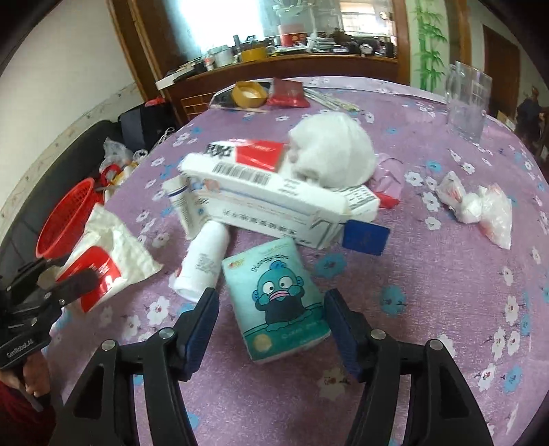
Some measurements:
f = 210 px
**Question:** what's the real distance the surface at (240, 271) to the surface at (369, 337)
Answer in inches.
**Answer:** 3.6

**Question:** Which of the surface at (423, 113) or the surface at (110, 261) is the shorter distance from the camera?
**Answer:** surface at (110, 261)

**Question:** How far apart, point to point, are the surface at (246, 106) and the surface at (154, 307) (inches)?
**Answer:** 16.0

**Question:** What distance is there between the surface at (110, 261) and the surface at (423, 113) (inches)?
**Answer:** 21.4

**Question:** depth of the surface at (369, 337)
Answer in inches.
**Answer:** 2.8

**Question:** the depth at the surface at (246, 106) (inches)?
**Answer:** 14.9

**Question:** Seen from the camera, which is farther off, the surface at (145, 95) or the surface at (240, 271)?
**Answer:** surface at (145, 95)

